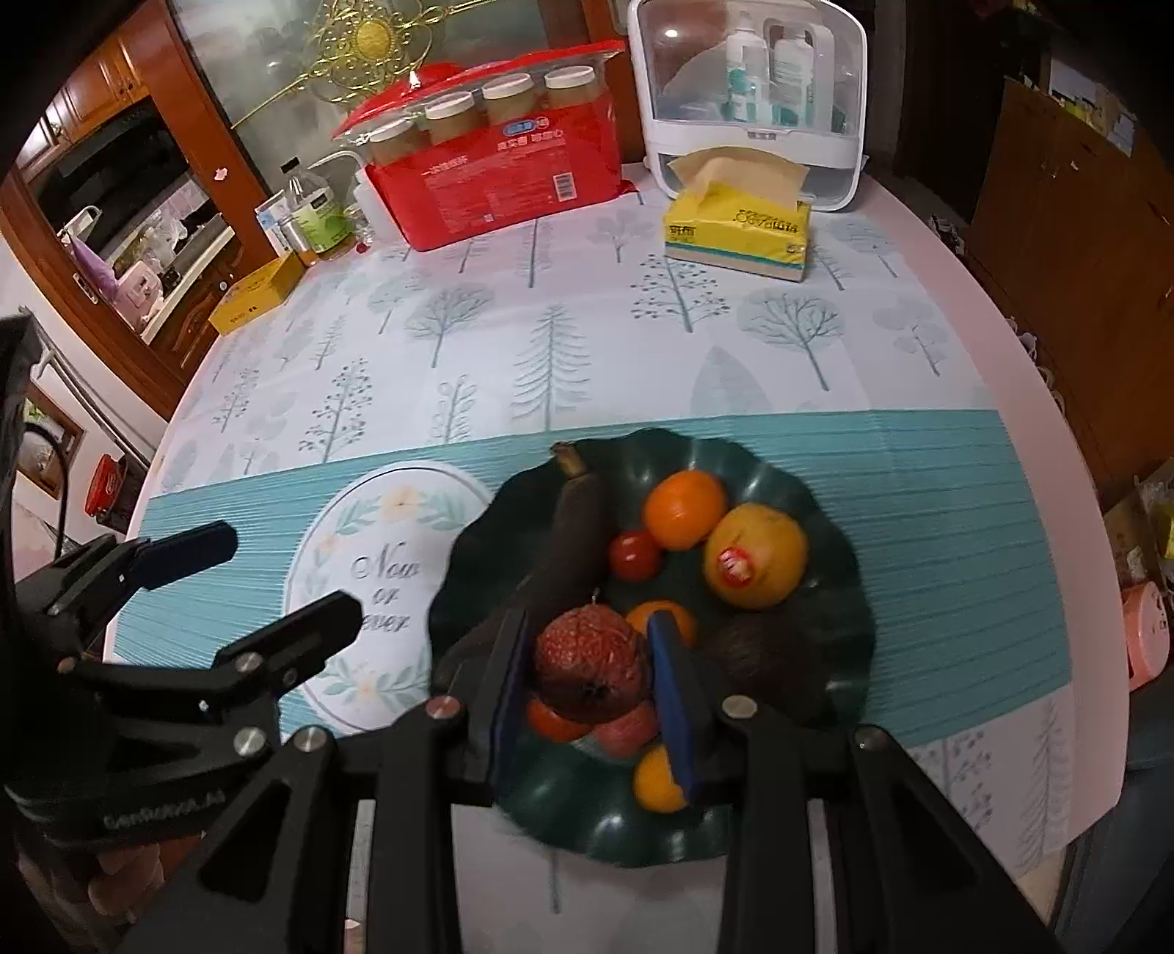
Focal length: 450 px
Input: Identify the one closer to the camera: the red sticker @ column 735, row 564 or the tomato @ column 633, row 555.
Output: The red sticker is closer.
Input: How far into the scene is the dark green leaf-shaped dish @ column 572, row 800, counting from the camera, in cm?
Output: Roughly 18.8 centimetres from the viewpoint.
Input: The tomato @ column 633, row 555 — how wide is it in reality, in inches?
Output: Something like 1.1 inches.
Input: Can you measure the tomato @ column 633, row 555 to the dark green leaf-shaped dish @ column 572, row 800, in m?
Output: The distance is about 0.131 metres.
